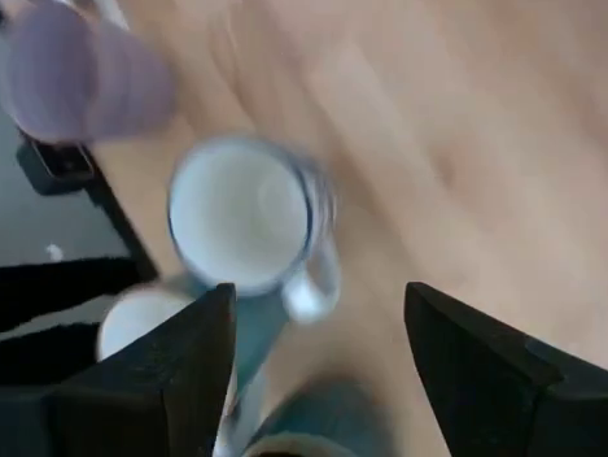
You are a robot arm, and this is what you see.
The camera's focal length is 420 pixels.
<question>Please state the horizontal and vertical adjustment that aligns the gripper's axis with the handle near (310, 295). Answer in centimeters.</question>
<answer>right by 0.2cm; down by 5.6cm</answer>
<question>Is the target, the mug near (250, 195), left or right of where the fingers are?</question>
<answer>left</answer>
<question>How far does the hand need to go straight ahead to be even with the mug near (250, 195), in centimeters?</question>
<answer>~11.1cm</answer>
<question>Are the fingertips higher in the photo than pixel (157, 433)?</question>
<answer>yes</answer>
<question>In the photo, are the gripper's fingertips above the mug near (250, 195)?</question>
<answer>no</answer>
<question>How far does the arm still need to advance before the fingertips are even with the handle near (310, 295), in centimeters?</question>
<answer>~9.9cm</answer>
